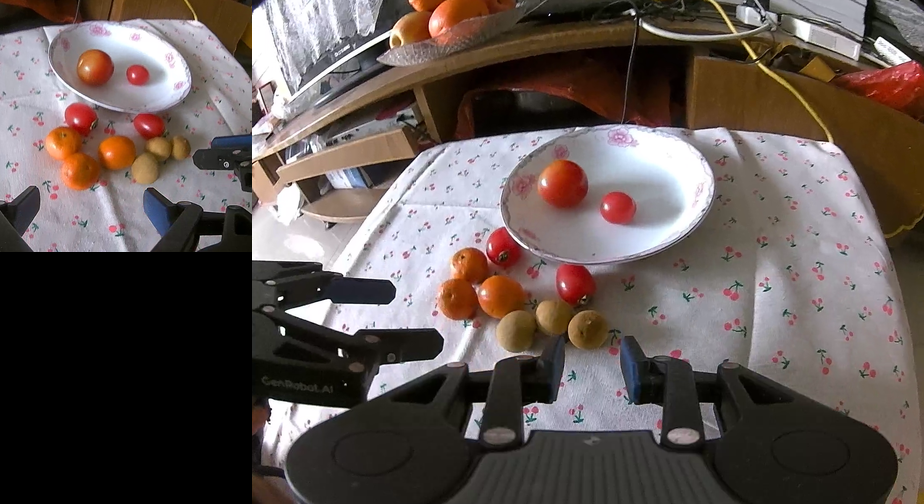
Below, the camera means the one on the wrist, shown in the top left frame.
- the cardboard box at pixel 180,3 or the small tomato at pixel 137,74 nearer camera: the small tomato
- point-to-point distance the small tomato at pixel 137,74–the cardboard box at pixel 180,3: 28 cm
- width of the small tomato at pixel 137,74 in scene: 3 cm
